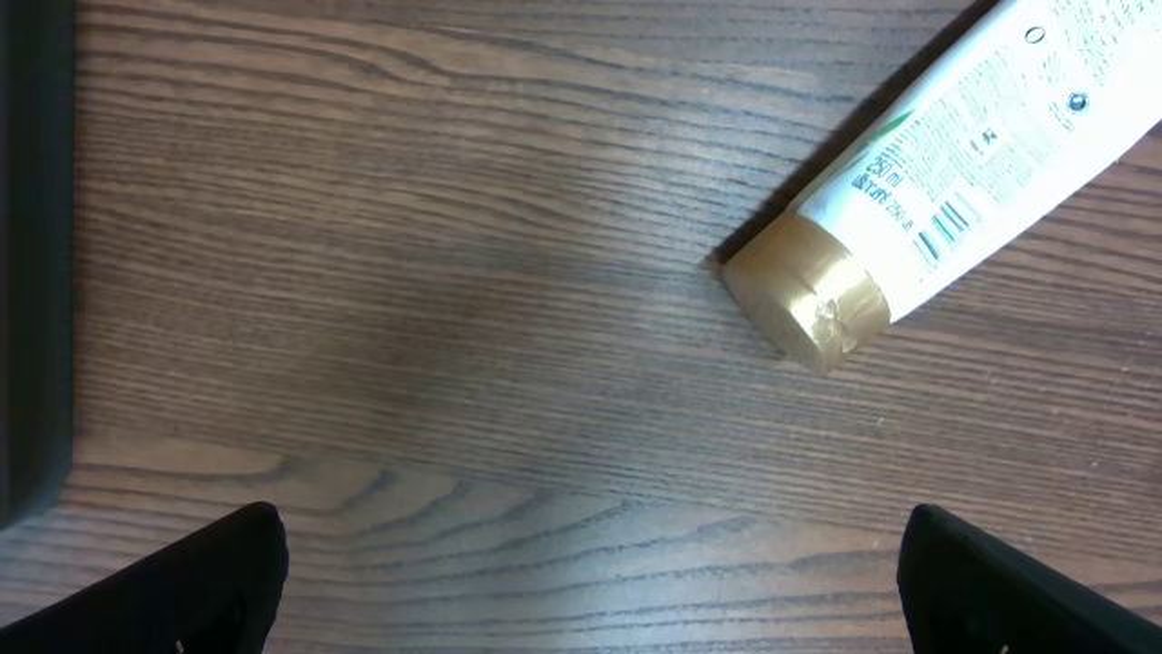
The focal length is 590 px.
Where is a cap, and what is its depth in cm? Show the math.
Position in the image: (801, 284)
Edges: (758, 237), (854, 348)
Size in the image = sqrt((854 - 758)**2 + (348 - 237)**2) = 147 px
True size ~ 4.4 cm
Distance from the camera = focal length * true size / size in the image = 590 * 4.4 / 147 = 17.7 cm
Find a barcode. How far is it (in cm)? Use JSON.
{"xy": [937, 242], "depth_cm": 16.9}
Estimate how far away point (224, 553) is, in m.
0.083
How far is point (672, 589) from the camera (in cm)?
23.8
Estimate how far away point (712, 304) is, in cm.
21.8
